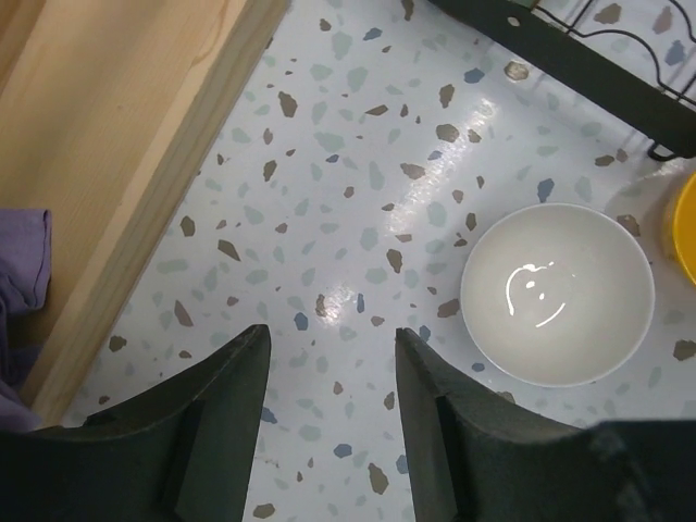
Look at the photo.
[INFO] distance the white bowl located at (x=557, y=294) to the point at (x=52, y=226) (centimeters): 45.5
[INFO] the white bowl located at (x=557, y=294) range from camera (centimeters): 32.7
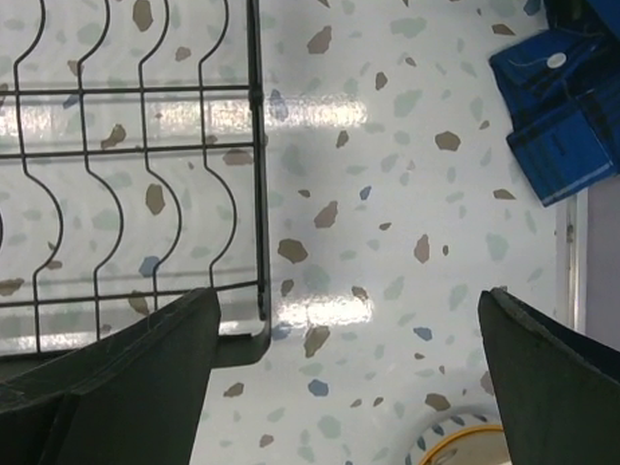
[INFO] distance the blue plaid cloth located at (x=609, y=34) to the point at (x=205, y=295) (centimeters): 31.2
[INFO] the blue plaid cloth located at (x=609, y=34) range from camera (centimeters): 31.5
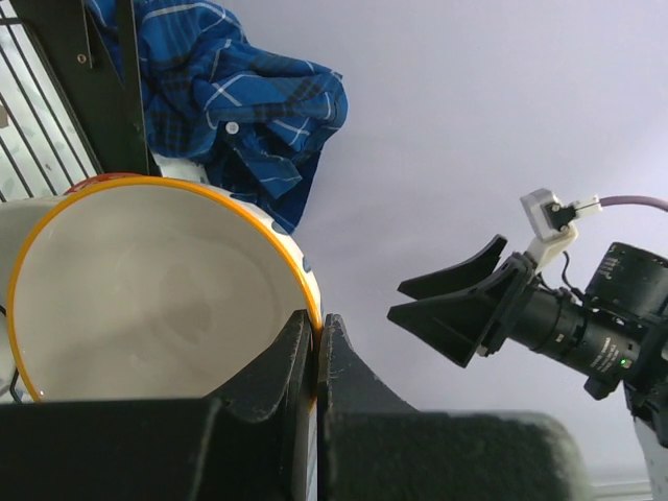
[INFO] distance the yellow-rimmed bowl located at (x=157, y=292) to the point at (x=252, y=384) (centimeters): 10.0
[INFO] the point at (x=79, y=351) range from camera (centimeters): 15.3
